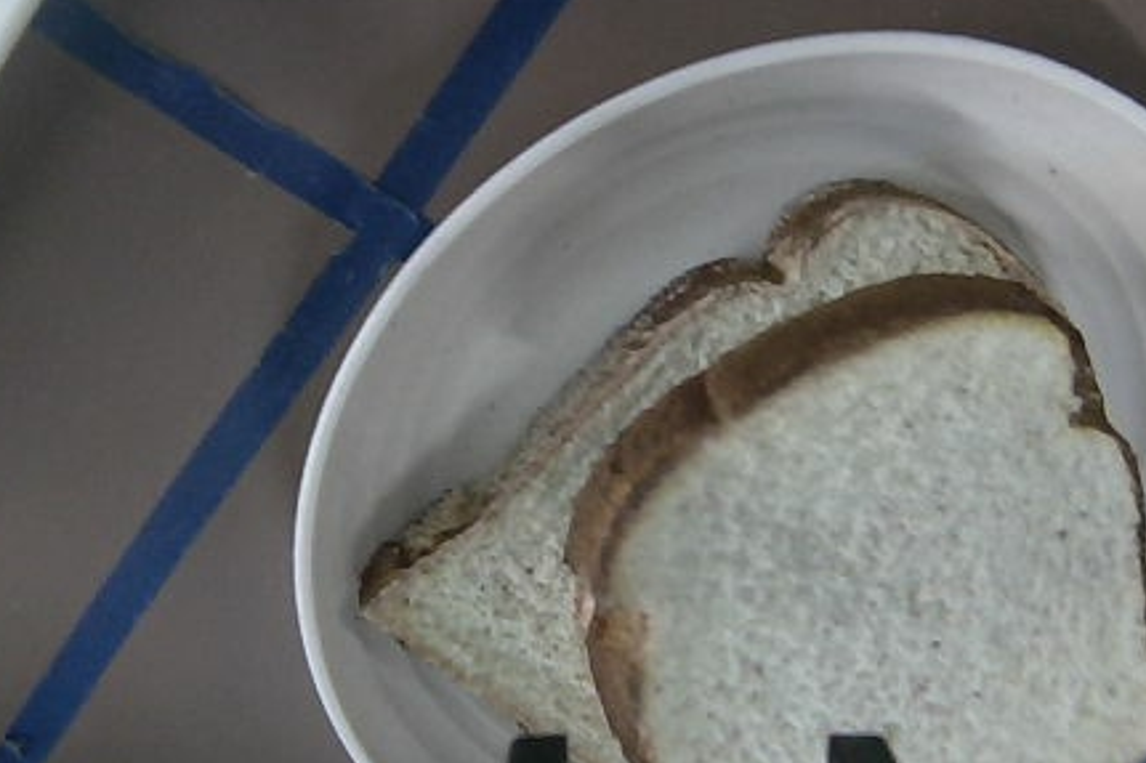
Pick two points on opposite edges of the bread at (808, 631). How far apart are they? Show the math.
Actual size ≈ 10.5 cm
Endpoints: (616, 727), (1135, 468)
Apparent size = √((1135 - 616)² + (727 - 468)²) = 580 px
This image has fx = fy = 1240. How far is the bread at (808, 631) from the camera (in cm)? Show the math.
Depth = focal length · actual size / apparent size = 1240 · 10.5 / 580 = 22.4 cm
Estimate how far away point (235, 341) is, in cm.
23.0
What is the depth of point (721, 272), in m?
0.23
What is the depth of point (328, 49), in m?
0.21
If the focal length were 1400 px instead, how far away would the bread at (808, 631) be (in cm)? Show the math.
Depth = focal length · actual size / apparent size = 1400 · 10.5 / 580 = 25.3 cm
